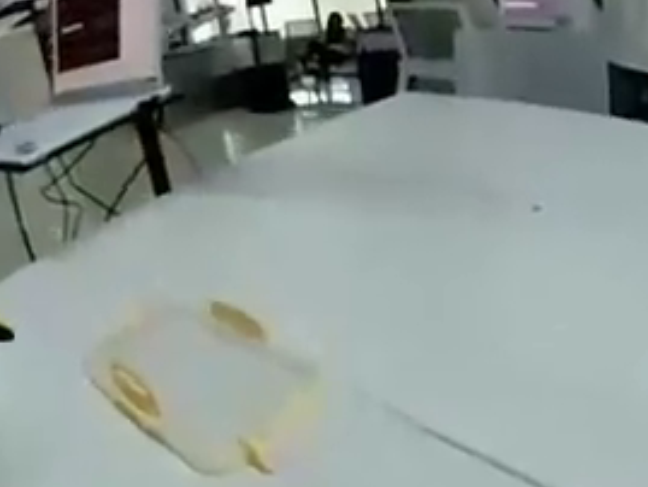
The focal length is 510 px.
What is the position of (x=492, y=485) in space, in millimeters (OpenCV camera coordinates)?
(99, 128, 249)

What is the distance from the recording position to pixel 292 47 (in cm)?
505.6

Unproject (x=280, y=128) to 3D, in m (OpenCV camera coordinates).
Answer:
(-0.340, -0.967, 4.223)

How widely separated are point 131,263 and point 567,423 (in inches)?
18.25

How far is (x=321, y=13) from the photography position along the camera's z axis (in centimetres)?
496.2

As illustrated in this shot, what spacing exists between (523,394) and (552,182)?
0.426m

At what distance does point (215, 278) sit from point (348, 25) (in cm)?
504.4

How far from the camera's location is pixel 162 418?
1.041 feet

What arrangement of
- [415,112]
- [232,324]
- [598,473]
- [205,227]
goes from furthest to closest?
[415,112] > [205,227] > [232,324] > [598,473]

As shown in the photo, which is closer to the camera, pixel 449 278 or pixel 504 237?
pixel 449 278

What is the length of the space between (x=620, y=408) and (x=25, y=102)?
18.528ft

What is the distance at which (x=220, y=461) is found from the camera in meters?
0.281

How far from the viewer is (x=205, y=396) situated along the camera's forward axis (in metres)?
0.334

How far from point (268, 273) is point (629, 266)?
1.186ft

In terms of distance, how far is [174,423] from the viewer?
0.312 meters

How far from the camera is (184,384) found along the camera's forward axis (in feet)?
1.142

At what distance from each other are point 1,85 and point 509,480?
18.799 ft

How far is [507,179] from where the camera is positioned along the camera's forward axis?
666mm

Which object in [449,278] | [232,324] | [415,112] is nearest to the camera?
[232,324]

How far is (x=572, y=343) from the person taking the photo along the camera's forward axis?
0.350 meters

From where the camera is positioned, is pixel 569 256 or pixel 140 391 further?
pixel 569 256

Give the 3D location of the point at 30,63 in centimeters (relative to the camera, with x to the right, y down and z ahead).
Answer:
(-302.7, -206.1, 460.4)
